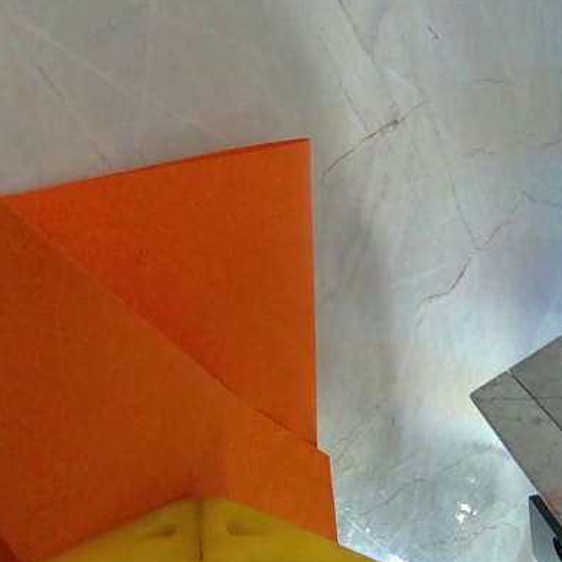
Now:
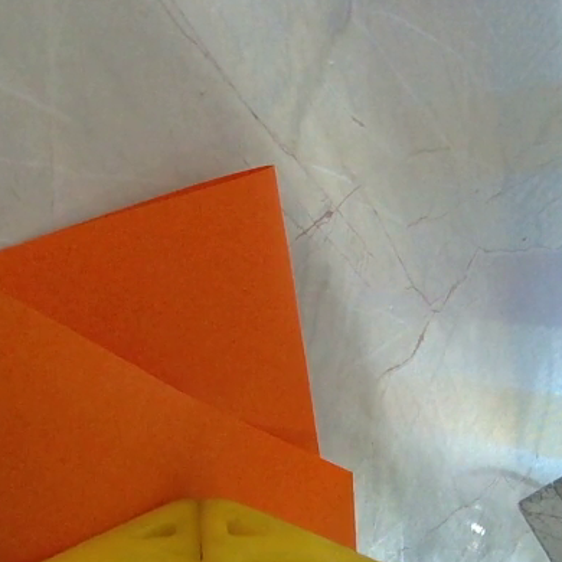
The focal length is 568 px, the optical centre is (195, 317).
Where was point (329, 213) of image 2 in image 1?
[395, 122]
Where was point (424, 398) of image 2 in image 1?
[456, 334]
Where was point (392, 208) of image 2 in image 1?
[452, 132]
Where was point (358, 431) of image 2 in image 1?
[394, 352]
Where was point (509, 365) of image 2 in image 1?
[535, 321]
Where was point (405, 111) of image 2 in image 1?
[477, 33]
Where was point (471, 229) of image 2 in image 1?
[521, 174]
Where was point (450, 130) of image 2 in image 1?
[515, 64]
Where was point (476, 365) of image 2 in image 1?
[506, 313]
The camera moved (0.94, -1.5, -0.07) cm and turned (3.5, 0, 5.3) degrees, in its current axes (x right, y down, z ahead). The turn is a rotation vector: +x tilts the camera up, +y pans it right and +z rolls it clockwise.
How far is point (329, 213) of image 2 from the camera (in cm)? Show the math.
Match in image 1: (395, 122)
Lens distortion: small
With the camera's turn undone = (395, 122) rotated by (-3.5, 0, -5.3) degrees = (374, 143)
Disparity in y = 143 − 213 = -70 px
Pixels from centre = 143 − 317 = -174 px
Depth = (focal length × move down − pixels from centre × move ahead) / disparity = (568 × (-1.5) − (-174) × (-0.07)) / (-70) = (-852 − 12.18) / (-70) = -864.18 / (-70) = 12.3 cm
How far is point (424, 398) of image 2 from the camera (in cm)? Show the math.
Match in image 1: (456, 334)
Lens distortion: small
With the camera's turn undone = (456, 334) rotated by (-3.5, 0, -5.3) degrees = (459, 344)
Disparity in y = 344 − 398 = -54 px
Pixels from centre = 344 − 317 = 27 px
Depth = (focal length × move down − pixels from centre × move ahead) / disparity = (568 × (-1.5) − 27 × (-0.07)) / (-54) = (-852 − (-1.89)) / (-54) = -850.11 / (-54) = 15.7 cm
